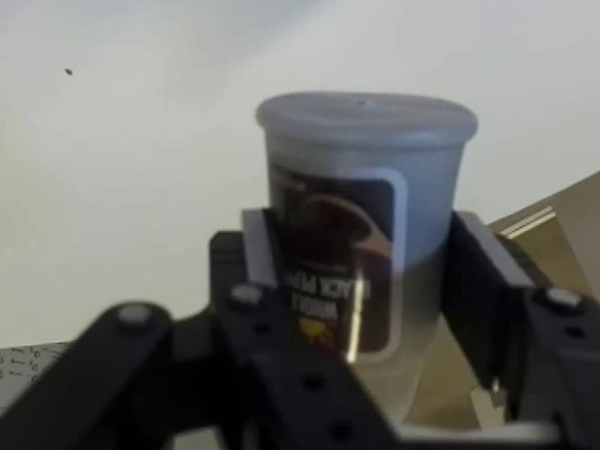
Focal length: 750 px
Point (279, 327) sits 119 mm from the camera.
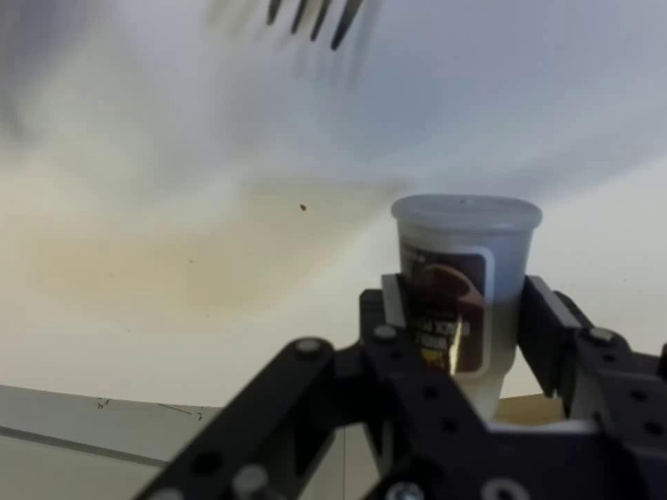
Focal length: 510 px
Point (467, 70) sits 151 mm from the camera.
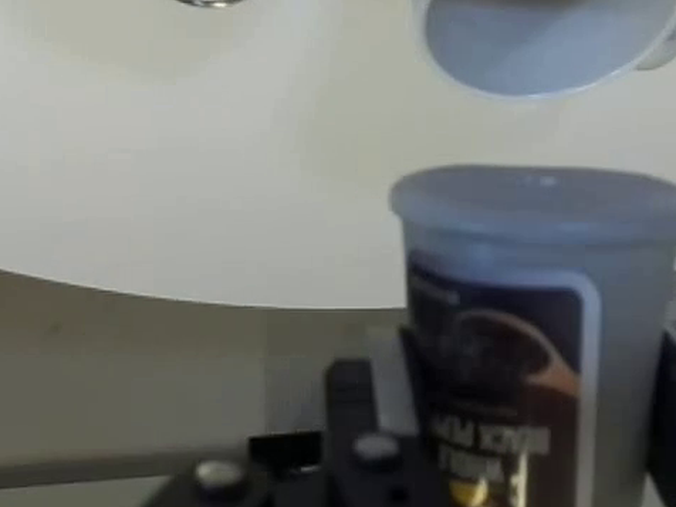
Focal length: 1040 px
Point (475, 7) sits 362 mm from the camera.
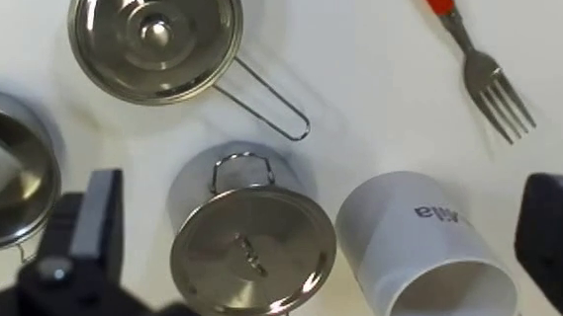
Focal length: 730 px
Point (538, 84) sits 495 mm from the camera.
